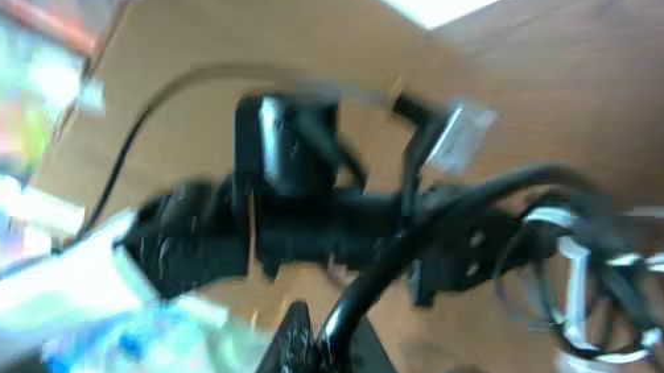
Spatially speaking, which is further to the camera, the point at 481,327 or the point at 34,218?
the point at 34,218

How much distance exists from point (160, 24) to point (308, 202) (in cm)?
70.7

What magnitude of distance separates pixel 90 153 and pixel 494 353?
78.9 centimetres

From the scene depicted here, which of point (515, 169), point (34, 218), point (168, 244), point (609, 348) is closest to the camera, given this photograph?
point (168, 244)

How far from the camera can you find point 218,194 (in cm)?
29.0

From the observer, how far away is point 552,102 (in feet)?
1.642

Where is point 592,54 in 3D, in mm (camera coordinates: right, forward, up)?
(287, 480, 146)

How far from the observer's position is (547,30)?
57.1 centimetres

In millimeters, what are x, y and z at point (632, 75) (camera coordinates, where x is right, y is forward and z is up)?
(288, 418, 107)

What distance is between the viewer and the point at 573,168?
43.1 cm

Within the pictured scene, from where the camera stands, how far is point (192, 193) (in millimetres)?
297

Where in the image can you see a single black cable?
[372,281]

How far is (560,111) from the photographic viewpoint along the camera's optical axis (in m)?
0.483

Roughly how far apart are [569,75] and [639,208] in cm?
20.4

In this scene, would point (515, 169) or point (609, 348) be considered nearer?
point (609, 348)

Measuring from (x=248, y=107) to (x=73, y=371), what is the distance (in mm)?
896

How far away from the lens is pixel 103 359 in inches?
35.09

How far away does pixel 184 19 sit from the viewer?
83.2 cm
